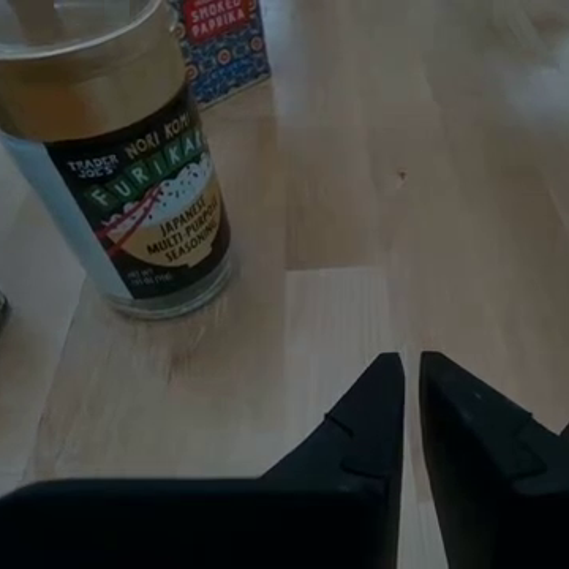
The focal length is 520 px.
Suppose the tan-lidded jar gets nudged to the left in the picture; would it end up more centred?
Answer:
no
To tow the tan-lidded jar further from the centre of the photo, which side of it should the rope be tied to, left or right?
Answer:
left
